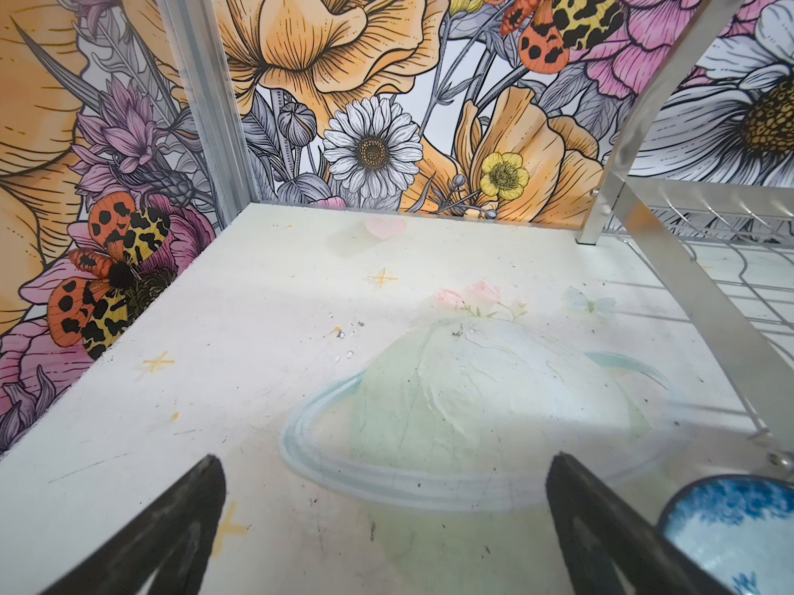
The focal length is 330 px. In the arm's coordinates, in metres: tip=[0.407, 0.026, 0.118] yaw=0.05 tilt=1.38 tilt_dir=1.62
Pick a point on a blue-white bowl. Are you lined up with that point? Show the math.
Blue-white bowl: pixel (759, 536)
Going straight down, the gripper lands at: (384, 591)
Error right in the image: about 0.154 m
Error up in the image: about 0.005 m
Image right, in the arm's axes = (cos(yaw), sin(yaw)) = (cos(0.05), sin(0.05)) = (0.999, 0.050)
Image up, in the arm's axes = (-sin(yaw), cos(yaw)) = (-0.050, 0.999)
Move = error right * image right + error up * image up = 0.154 * (0.999, 0.050) + 0.005 * (-0.050, 0.999) = (0.154, 0.013) m
New position = tip + move = (0.407, 0.026) + (0.154, 0.013) = (0.561, 0.039) m
Distance to move = sqrt(0.154^2 + 0.013^2) = 0.155 m
Lined up (within 0.02 m)? 0.155 >= 0.02, so no
